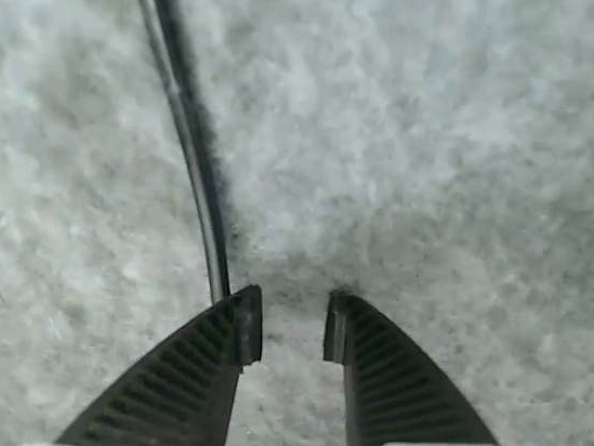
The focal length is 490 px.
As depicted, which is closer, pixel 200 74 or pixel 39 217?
pixel 200 74

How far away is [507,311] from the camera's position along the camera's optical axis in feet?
0.378

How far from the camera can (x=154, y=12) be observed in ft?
0.301

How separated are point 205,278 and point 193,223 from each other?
1.7cm

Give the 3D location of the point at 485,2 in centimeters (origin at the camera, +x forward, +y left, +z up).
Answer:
(8.3, -3.2, 3.8)

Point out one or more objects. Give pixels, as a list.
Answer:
- black cable [189,149]

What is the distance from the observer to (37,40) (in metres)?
0.100

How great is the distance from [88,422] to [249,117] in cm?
6.4

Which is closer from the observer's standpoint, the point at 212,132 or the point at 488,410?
the point at 212,132

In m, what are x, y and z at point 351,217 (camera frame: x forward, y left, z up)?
(0.109, -0.012, 0.001)

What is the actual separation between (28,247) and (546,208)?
12.7 cm

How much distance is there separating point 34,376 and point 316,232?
0.113 metres

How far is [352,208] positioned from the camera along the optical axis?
0.108 m

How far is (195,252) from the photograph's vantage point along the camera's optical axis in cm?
12.3

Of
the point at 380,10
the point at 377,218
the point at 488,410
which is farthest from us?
the point at 488,410

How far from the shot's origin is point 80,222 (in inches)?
4.86

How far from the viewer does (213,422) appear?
0.090 meters

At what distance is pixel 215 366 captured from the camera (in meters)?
0.097
